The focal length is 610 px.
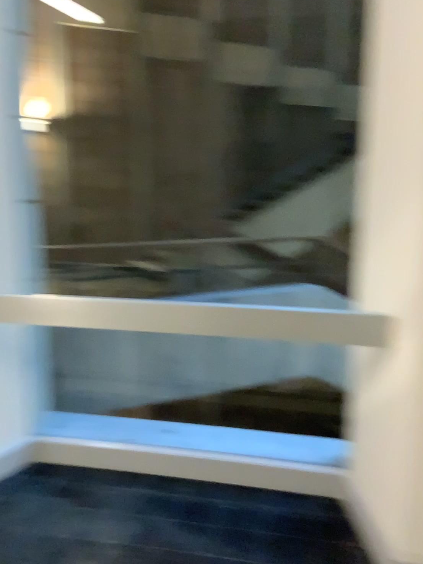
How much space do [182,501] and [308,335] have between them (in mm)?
1014

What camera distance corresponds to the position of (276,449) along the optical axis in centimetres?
297

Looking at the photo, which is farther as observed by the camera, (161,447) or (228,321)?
(161,447)

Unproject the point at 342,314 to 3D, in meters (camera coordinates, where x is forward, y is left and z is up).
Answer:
(2.31, -0.49, -0.12)

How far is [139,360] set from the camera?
4713 mm

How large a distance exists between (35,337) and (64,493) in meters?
0.98

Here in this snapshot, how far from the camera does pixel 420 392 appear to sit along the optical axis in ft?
6.87

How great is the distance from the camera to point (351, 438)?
2.98 meters

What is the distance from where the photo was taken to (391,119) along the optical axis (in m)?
2.17

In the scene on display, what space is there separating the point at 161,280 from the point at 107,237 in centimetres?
56

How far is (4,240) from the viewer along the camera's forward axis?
300 centimetres

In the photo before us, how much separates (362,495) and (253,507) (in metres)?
0.52

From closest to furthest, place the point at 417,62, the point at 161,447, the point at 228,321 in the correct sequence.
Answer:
the point at 417,62
the point at 228,321
the point at 161,447

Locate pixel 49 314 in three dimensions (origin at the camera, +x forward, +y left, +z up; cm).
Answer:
(252, 67, -14)

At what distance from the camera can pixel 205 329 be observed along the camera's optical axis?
244cm

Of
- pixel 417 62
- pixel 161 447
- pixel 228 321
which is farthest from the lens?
pixel 161 447

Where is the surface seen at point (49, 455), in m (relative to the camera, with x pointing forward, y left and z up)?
(3.09, 0.82, -0.88)

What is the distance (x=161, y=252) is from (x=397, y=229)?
2.82 m

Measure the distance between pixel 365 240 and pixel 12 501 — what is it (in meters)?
1.91

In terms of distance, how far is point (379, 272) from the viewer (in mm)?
2295

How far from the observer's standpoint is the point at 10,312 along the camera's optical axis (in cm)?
255

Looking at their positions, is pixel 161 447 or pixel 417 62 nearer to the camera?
pixel 417 62
